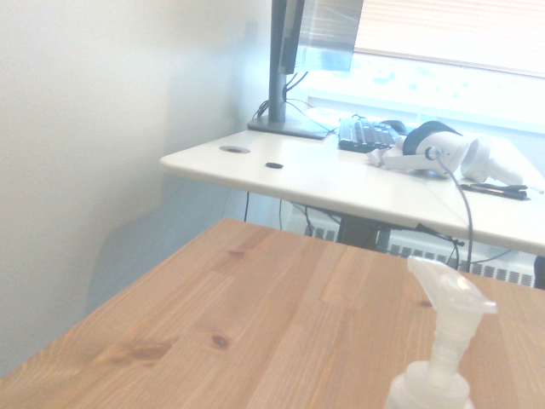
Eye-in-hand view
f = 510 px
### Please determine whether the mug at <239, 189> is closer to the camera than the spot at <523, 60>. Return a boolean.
mug not visible

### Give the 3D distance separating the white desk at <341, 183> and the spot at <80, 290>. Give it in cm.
52.8 cm

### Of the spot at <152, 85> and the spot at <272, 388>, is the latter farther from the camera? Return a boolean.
false

